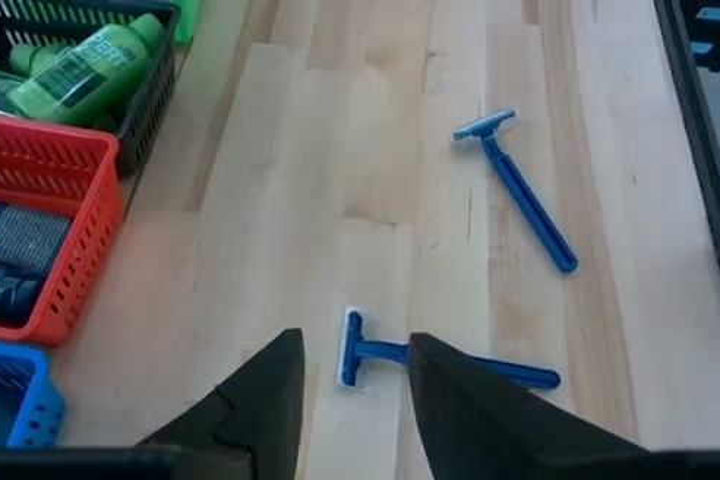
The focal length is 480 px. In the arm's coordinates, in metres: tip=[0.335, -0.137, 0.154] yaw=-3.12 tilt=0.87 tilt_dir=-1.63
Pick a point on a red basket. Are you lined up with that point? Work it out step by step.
Red basket: pixel (28, 163)
Going straight down, the gripper lands at: (307, 448)
Gap right in the picture: about -0.162 m
Gap up in the picture: about 0.145 m
Picture right, in the arm's axes = (cos(yaw), sin(yaw)) = (cos(-3.12), sin(-3.12)) = (-1.000, -0.022)
Picture up, in the arm's axes = (-sin(yaw), cos(yaw)) = (0.022, -1.000)
Move = gap right * picture right + gap up * picture up = -0.162 * (-1.000, -0.022) + 0.145 * (0.022, -1.000) = (0.165, -0.141) m
Target = tip + move = (0.335, -0.137) + (0.165, -0.141) = (0.500, -0.278) m
Length of the move = sqrt(0.165^2 + (-0.141)^2) = 0.217 m
Lined up (within 0.02 m)? 0.217 >= 0.02, so no
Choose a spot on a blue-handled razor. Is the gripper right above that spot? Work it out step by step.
Blue-handled razor: pixel (480, 129)
Going straight down, the gripper lands at: (307, 448)
Gap right in the picture: about 0.110 m
Gap up in the picture: about 0.197 m
Picture right, in the arm's axes = (cos(yaw), sin(yaw)) = (cos(-3.12), sin(-3.12)) = (-1.000, -0.022)
Picture up, in the arm's axes = (-sin(yaw), cos(yaw)) = (0.022, -1.000)
Move = gap right * picture right + gap up * picture up = 0.110 * (-1.000, -0.022) + 0.197 * (0.022, -1.000) = (-0.106, -0.199) m
Target = tip + move = (0.335, -0.137) + (-0.106, -0.199) = (0.229, -0.336) m
Length of the move = sqrt((-0.106)^2 + (-0.199)^2) = 0.225 m
Lined up (within 0.02 m)? 0.225 >= 0.02, so no
